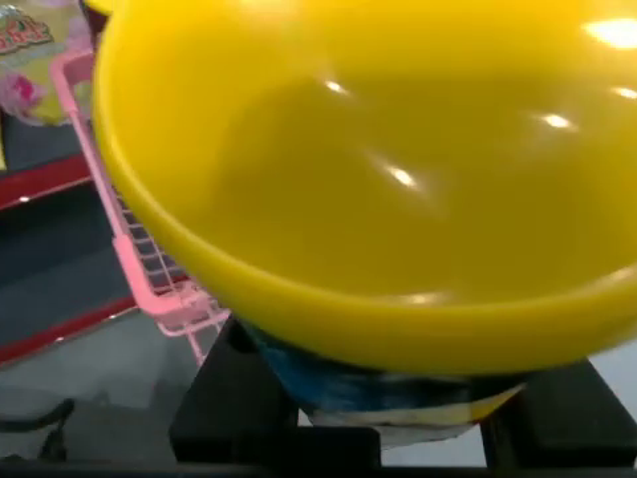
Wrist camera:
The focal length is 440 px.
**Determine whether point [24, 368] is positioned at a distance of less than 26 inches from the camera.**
No

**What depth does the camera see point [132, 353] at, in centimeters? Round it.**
About 102 centimeters

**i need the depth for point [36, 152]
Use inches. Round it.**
About 25 inches

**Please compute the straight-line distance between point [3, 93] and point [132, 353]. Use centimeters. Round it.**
About 61 centimeters

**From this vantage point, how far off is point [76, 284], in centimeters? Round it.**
About 95 centimeters

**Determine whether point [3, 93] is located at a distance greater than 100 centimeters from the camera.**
No

